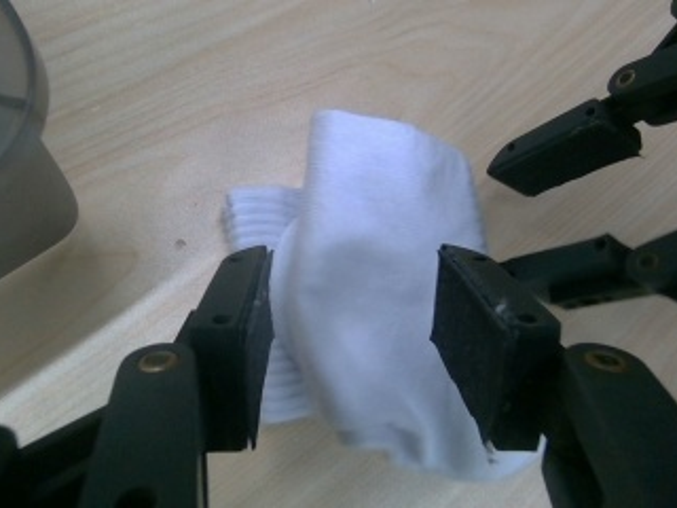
Q1. How far is the spot at (587,138) from me, looking through this camera? Report lengths in inches. Tell me briefly.
A1. Around 5.7 inches.

Q2. How far from the spot at (37,282) is the spot at (216,58)? Report lengths in inches. Tell me briefly.
A2. Looks like 3.9 inches.

Q3. Am I right that the spot at (210,367) is closer to the camera than the spot at (37,282), or not?
A3. yes

Q4. Distance between the spot at (587,138) and the spot at (343,356) please
Report lengths in inches. Tell me briefly.
A4. Roughly 3.9 inches in a straight line.

Q5. Tell me if the spot at (394,49) is beyond 10 inches from the camera.
A5. no

Q6. In terms of distance to the camera, which is greater: the spot at (83,439) or the spot at (216,58)? Tell me briefly.
A6. My answer is the spot at (216,58).

Q7. Can you tell how far the spot at (343,356) is from the camera? Report lengths in inches. Tell me briefly.
A7. Estimated at 5.3 inches.

